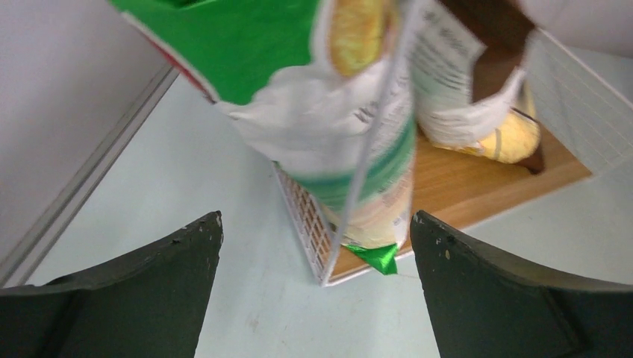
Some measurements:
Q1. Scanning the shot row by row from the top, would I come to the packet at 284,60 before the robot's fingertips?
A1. Yes.

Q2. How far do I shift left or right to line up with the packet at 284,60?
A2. 0.9 centimeters to the left.

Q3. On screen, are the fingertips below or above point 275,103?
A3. Below.

